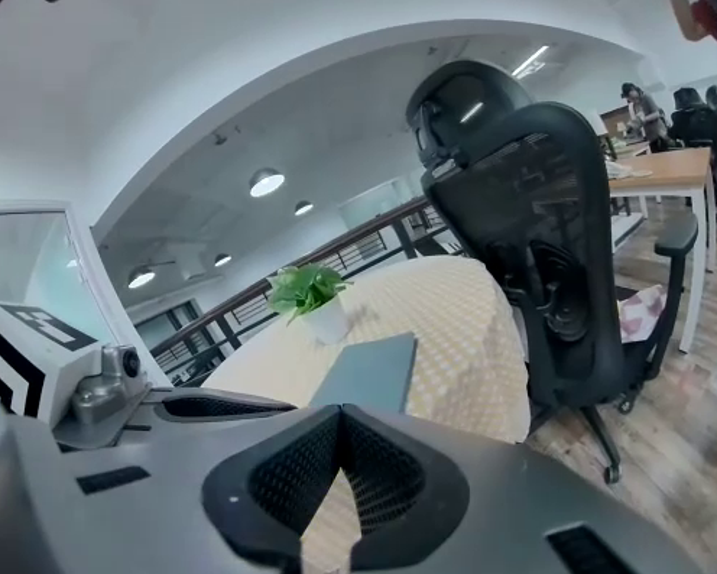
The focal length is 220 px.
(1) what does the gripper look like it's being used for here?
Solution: It seems to be reaching over the table towards a flat grey-blue item, maybe to pick it up, but nothing is held yet.
(2) Estimate how far from the lens the point at (380, 221) is. Answer in a sentence.
Solution: The depth is 124.3 centimetres.
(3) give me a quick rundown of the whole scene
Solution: A gripper with black textured fingers is over a table with a yellow and white checked cloth, which holds a potted green plant and a flat grey-blue notebook or folder. A black mesh office chair stands to the right on a wood-look floor. Behind are a railing, hanging lamps, and an office area with a desk and a person in a dark cap.
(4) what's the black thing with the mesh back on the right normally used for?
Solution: It's an office chair, used for sitting at a desk or table.
(5) Okay, the notebook at (369, 369) versus the point at (539, 292): which one's closer to the camera? Answer in a sentence.
Solution: The notebook at (369, 369) is closer.
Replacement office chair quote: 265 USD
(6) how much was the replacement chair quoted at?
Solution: The replacement chair was quoted at 265 USD.
